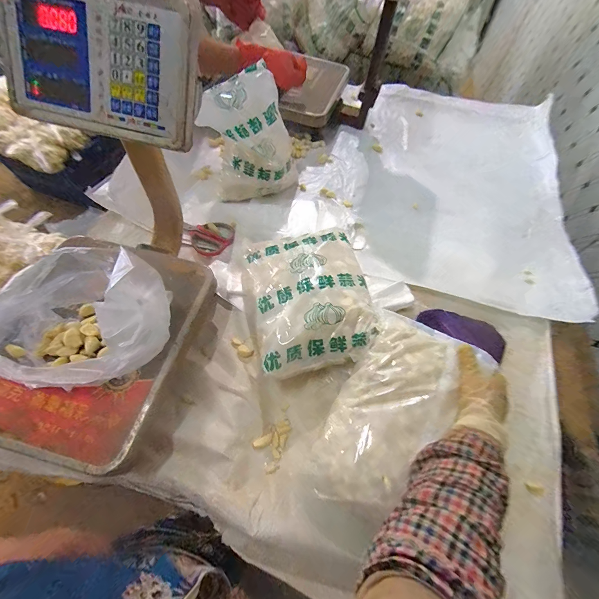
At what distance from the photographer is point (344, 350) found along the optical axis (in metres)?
0.476

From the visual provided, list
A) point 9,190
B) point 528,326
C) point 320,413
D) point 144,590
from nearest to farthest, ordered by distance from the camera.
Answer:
point 144,590, point 320,413, point 528,326, point 9,190

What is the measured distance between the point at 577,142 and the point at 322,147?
0.957m

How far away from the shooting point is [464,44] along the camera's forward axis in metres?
1.179

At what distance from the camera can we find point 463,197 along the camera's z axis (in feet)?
2.542

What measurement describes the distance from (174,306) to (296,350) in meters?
0.210

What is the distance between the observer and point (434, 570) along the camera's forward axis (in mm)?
232

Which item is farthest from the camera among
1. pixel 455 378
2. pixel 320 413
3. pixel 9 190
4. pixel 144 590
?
pixel 9 190

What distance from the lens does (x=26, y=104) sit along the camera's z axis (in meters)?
0.382

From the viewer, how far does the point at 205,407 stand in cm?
48.8

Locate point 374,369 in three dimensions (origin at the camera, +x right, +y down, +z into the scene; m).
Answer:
(0.114, 0.106, 0.450)

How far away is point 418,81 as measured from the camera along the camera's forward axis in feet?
3.540

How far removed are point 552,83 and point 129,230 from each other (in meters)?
1.827

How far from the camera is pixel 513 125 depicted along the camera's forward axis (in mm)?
855

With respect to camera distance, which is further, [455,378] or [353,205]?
[353,205]

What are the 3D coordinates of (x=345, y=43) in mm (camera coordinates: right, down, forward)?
(156, -868, 1002)

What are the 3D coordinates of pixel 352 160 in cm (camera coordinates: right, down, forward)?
(14.9, -38.9, 82.6)

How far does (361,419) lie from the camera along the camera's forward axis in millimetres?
427

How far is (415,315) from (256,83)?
1.797 feet

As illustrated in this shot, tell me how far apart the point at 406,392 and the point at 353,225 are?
0.387 meters

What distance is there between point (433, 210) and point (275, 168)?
0.417 metres

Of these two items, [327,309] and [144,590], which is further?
[327,309]

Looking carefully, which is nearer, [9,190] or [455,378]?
[455,378]
